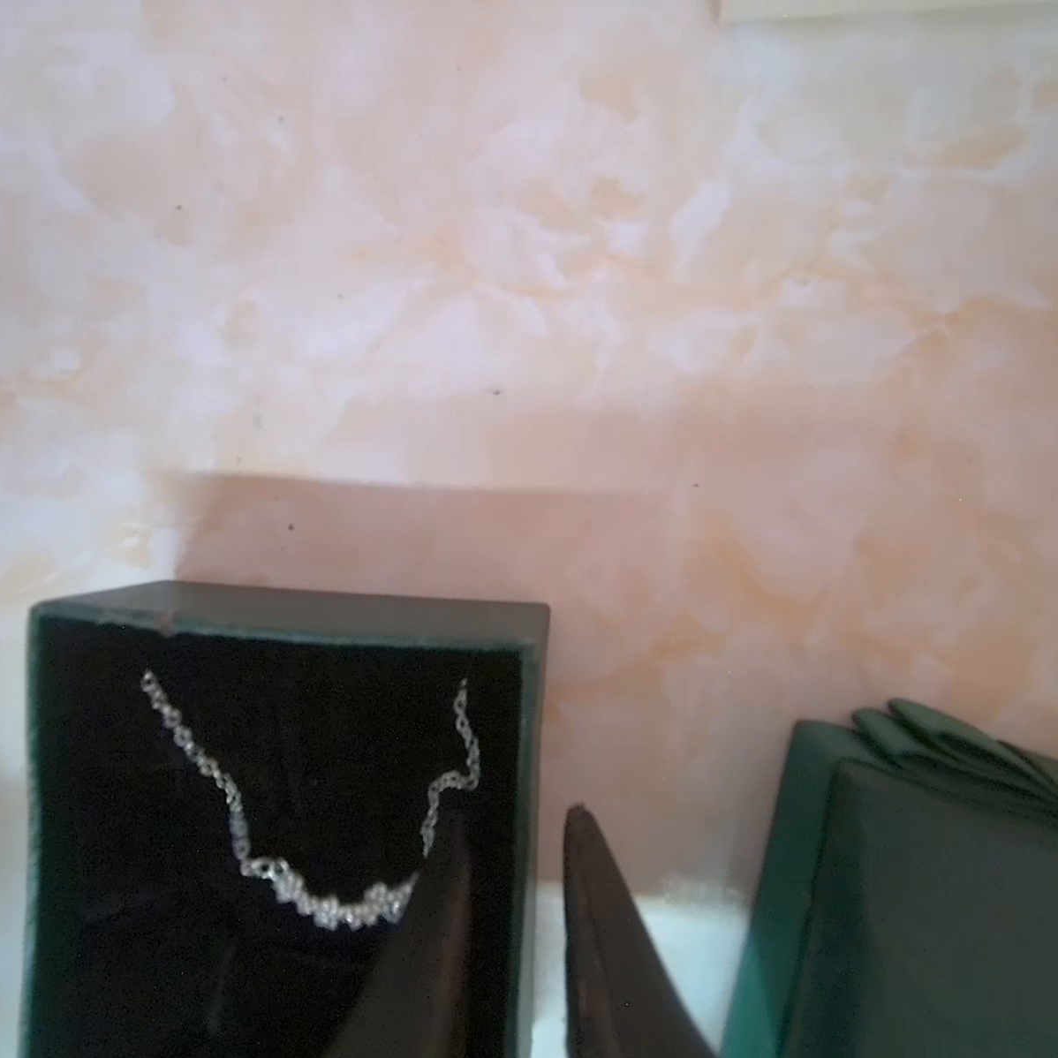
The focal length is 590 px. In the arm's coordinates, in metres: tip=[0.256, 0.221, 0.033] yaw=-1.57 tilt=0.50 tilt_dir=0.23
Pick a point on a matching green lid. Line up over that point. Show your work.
Matching green lid: at (1035, 917)
Going straight down, the gripper lands at: (513, 851)
Error right in the image: about 0.076 m
Error up in the image: about -0.004 m
Image right, in the arm's axes = (cos(yaw), sin(yaw)) = (cos(-1.57), sin(-1.57)) = (0.001, -1.000)
Image up, in the arm's axes = (-sin(yaw), cos(yaw)) = (1.000, 0.001)
Move = error right * image right + error up * image up = 0.076 * (0.001, -1.000) + (-0.004) * (1.000, 0.001) = (-0.004, -0.076) m
Target = tip + move = (0.256, 0.221) + (-0.004, -0.076) = (0.252, 0.145) m
Distance to move = sqrt((-0.004)^2 + (-0.076)^2) = 0.076 m
Lined up to begin with (within 0.02 m)? 0.076 >= 0.02, so no
